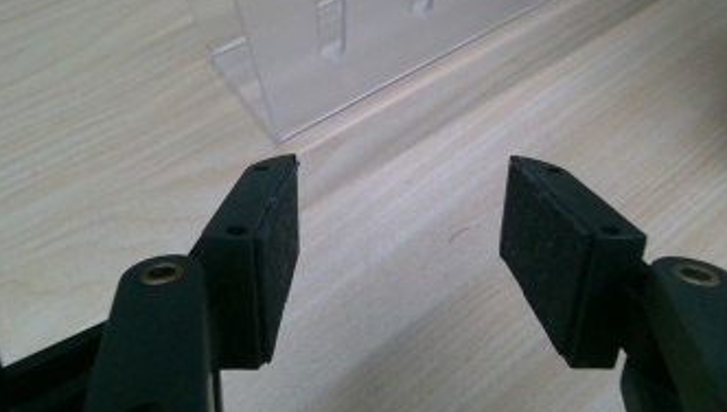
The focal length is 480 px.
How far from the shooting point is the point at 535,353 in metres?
0.135

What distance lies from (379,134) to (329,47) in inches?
1.55

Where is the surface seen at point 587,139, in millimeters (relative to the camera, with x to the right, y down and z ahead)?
(85, -25, 177)

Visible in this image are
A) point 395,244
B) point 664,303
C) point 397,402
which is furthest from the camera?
point 395,244

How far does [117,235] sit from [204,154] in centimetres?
4.2

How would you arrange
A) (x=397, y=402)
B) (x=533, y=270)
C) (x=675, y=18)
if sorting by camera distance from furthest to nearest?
(x=675, y=18) > (x=397, y=402) > (x=533, y=270)

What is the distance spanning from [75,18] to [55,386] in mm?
225

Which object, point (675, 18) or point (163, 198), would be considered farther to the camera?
point (675, 18)

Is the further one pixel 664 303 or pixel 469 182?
pixel 469 182

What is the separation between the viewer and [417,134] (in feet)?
0.598

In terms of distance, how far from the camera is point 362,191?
0.556 feet

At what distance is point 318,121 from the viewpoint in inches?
7.29

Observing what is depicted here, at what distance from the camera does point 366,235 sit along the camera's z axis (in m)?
0.160

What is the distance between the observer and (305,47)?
0.153m

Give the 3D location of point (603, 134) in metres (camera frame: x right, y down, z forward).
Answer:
(0.091, -0.027, 0.178)

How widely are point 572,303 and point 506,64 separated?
146mm

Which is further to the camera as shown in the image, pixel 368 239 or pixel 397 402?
pixel 368 239

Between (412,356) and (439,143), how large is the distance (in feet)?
0.264

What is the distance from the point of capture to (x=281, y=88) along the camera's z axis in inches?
6.31

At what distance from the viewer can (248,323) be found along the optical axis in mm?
80

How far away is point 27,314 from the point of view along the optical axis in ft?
0.496

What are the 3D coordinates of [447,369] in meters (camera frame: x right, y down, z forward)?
(0.024, 0.046, 0.134)

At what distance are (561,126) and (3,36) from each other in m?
0.259
